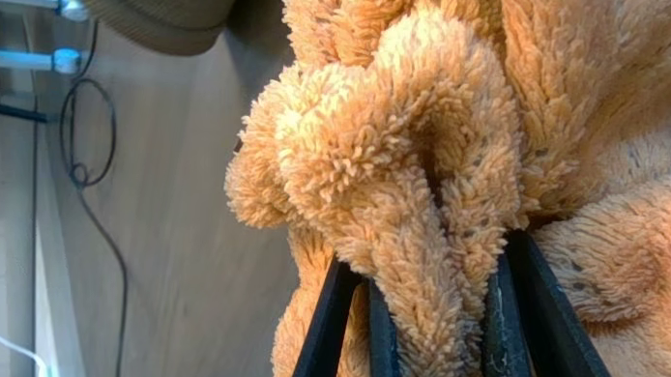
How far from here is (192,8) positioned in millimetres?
416

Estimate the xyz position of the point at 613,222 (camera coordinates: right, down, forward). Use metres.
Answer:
(0.050, 0.006, 0.107)

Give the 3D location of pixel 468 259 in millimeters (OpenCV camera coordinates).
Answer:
(22, 11, 98)

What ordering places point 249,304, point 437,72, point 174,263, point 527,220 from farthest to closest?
1. point 174,263
2. point 249,304
3. point 527,220
4. point 437,72

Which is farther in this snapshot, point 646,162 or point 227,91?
point 227,91

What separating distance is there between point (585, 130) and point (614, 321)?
0.116 ft

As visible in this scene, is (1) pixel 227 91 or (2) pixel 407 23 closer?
(2) pixel 407 23

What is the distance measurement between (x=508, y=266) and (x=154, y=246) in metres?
0.581

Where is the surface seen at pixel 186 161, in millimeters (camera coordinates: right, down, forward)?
(-129, -22, 556)

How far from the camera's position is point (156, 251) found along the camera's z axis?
2.097 feet

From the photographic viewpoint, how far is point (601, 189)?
112 millimetres

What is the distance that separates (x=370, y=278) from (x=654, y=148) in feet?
0.205

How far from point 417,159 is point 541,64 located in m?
0.023

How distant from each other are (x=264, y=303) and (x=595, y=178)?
0.336 meters

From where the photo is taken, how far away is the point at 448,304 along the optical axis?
0.095 m

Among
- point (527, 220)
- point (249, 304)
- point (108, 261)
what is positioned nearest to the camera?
point (527, 220)

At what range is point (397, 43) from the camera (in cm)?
9.1

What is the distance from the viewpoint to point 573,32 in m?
0.091

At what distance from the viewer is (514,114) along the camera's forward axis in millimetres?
94

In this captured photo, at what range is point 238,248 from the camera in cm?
46.0

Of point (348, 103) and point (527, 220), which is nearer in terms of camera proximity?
point (348, 103)

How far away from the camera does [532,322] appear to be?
0.096 meters

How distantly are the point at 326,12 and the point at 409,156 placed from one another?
35mm
